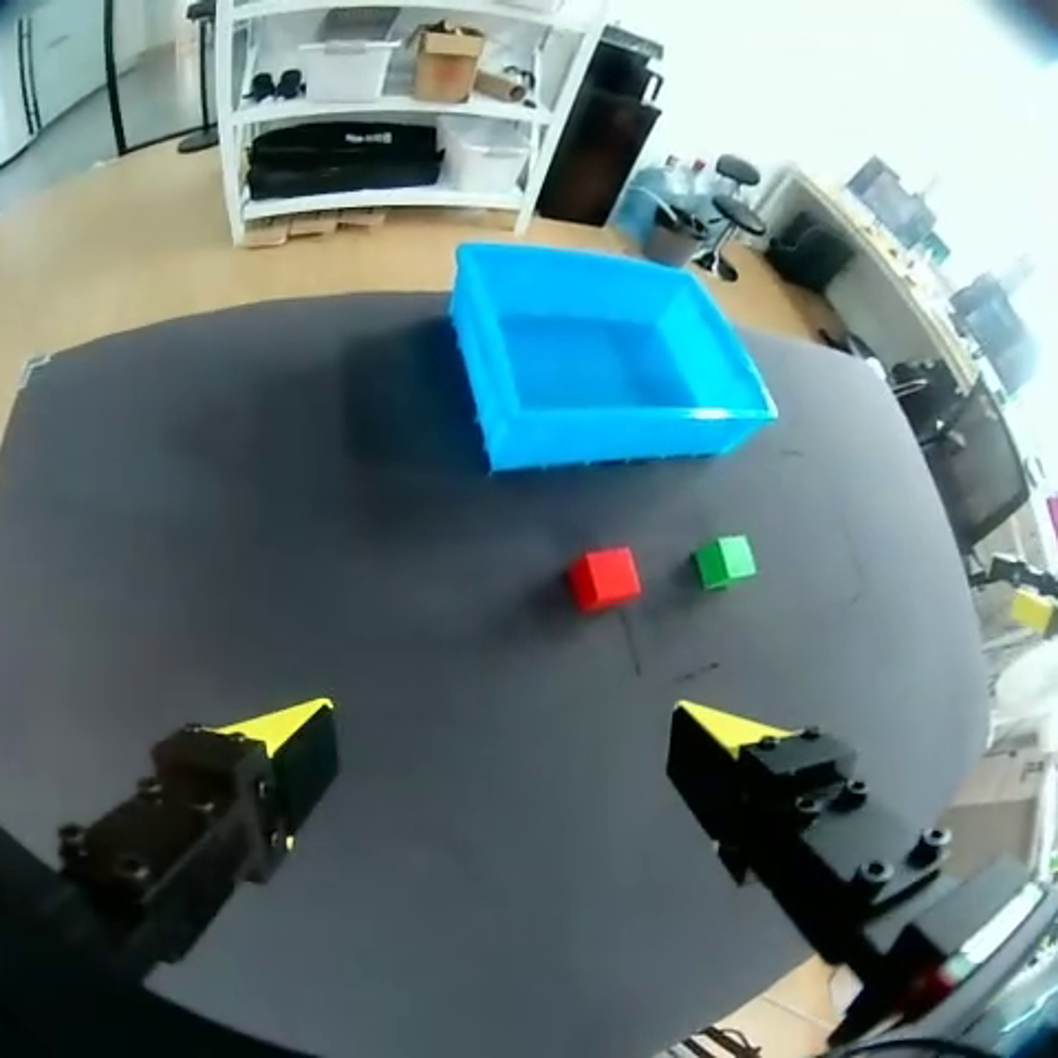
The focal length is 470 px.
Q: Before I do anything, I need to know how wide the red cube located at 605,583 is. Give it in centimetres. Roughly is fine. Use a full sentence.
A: The estimated width of the red cube located at 605,583 is 4 centimetres.
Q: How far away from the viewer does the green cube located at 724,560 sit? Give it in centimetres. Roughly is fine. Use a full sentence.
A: Relative to the camera, the green cube located at 724,560 sits at a depth of 30 centimetres.
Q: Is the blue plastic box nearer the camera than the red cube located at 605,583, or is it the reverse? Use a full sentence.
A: Weighing the blue plastic box against the red cube located at 605,583 for camera distance, the nearer is the red cube.
